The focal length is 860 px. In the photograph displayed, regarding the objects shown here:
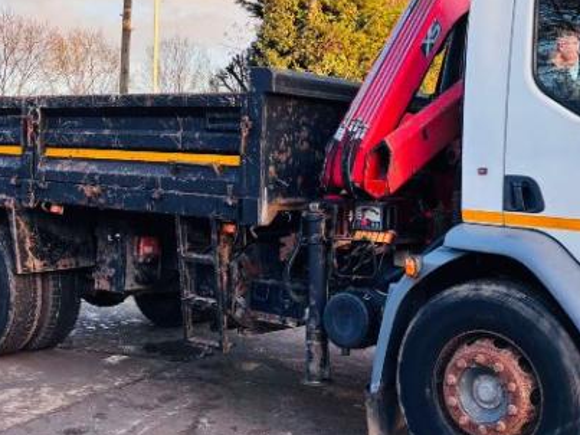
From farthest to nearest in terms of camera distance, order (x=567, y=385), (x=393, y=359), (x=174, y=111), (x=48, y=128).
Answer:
(x=48, y=128), (x=174, y=111), (x=393, y=359), (x=567, y=385)

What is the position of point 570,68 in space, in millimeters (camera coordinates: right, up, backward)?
(1300, 690, -3854)

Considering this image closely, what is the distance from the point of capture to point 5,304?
22.3 ft

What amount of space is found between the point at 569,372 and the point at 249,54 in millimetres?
11710

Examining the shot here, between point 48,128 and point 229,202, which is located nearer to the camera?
point 229,202

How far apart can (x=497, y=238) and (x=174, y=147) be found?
226 cm

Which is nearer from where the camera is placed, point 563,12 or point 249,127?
point 563,12

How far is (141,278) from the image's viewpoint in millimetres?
6529

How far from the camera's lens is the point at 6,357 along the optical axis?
7095mm

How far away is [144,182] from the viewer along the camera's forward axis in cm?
563

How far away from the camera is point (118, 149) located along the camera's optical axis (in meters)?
5.82

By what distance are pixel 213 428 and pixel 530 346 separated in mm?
2216

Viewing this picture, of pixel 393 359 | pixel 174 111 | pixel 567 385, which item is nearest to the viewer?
pixel 567 385

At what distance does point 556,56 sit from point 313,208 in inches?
64.5

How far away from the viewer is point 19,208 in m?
6.62

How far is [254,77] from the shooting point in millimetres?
4868

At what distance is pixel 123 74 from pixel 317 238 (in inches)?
738

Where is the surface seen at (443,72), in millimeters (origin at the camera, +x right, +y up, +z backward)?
(886, 834, -4866)

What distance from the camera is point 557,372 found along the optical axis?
379 cm

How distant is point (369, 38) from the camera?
13854mm

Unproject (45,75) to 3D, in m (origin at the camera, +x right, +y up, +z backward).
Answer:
(-12.74, 7.46, -46.26)

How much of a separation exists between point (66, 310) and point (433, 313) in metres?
3.86
